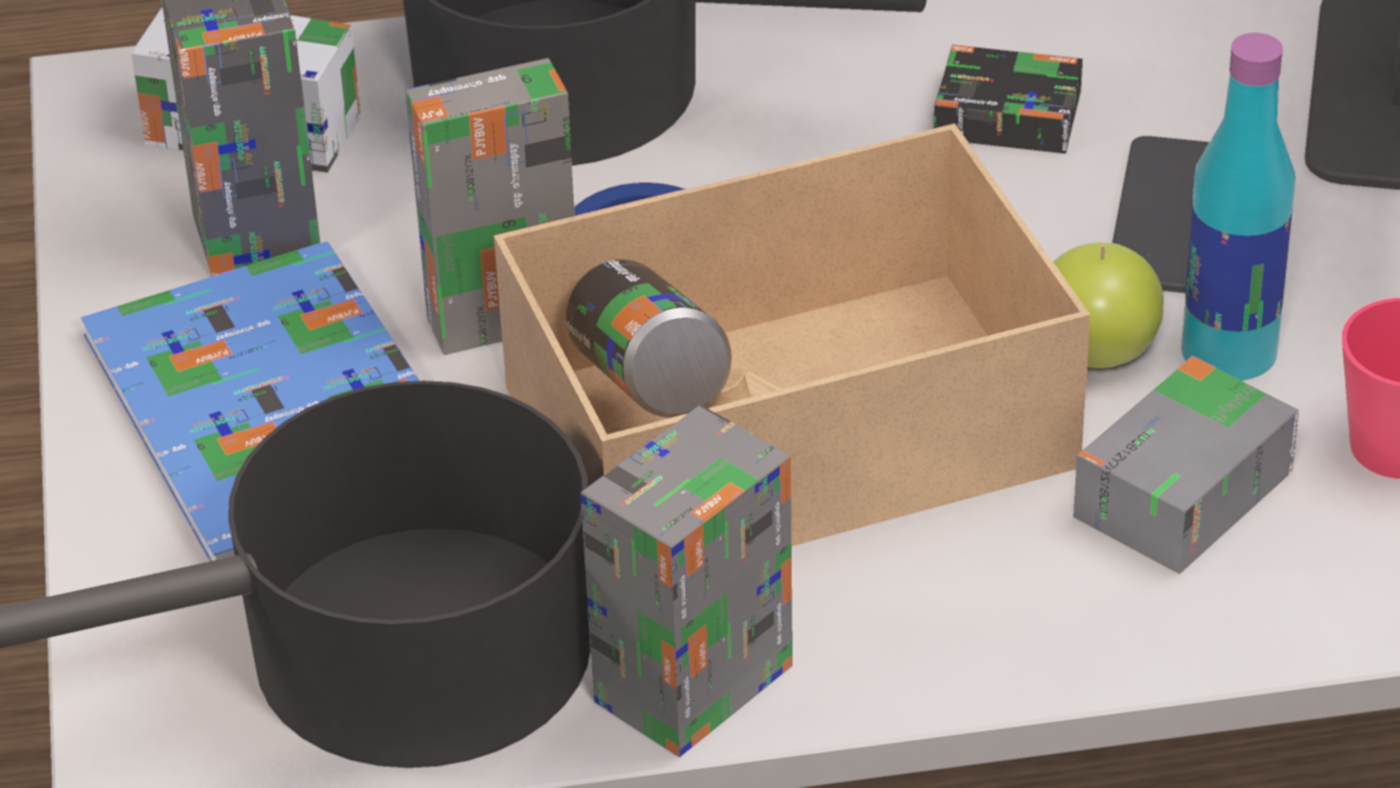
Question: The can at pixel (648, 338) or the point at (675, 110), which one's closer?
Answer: The can at pixel (648, 338) is in front.

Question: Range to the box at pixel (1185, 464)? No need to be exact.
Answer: Estimated at 7 feet.

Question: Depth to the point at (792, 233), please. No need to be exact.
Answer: Close to 7 feet.

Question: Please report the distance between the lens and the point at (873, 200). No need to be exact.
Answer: It's roughly 7 feet from the lens.

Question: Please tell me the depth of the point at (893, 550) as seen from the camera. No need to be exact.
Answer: About 7 feet.

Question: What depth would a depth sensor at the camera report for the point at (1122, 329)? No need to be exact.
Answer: Around 7 feet.

